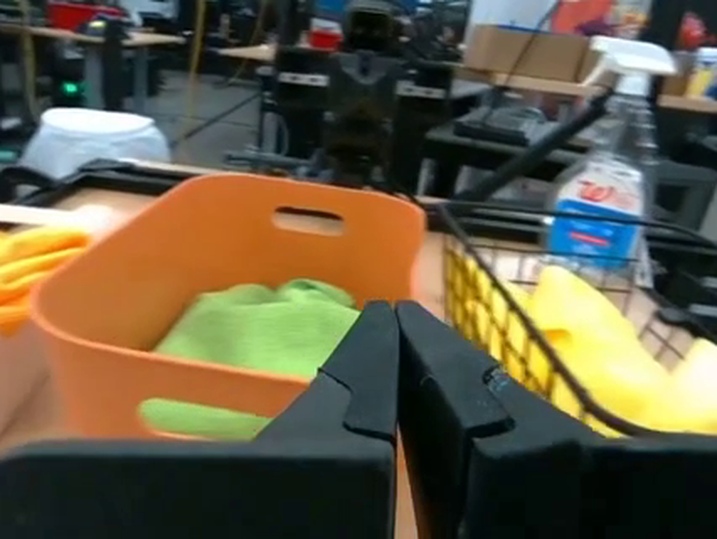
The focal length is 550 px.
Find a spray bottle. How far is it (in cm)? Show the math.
Position in the image: (603, 187)
Endpoints: (590, 269), (627, 41)
Size in the image = sqrt((627 - 590)^2 + (269 - 41)^2) = 231 px
Physical size ≈ 26.5 cm
Distance from the camera = focal length * physical size / size in the image = 550 * 26.5 / 231 = 63.1 cm
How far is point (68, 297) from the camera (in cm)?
27.3
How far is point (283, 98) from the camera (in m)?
0.59
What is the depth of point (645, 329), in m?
0.55
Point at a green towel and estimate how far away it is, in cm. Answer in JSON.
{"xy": [253, 327], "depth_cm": 31.1}
